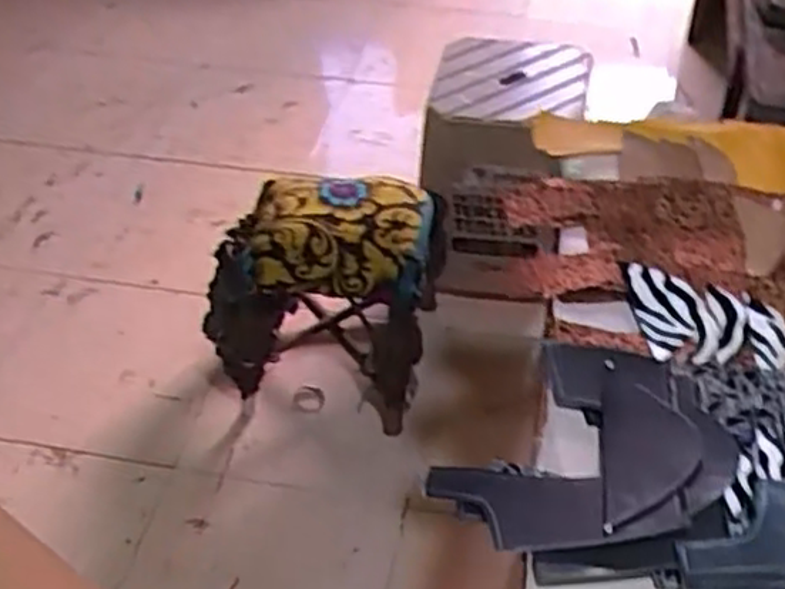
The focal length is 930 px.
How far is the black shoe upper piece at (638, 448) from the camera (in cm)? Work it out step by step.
Edges: (429, 470), (734, 470)
Physical size ≈ 21.8 cm
Size in pixels = 734 − 429 = 305 px
Distance from the camera = focal length × physical size / size in pixels = 930 × 21.8 / 305 = 66.5 cm
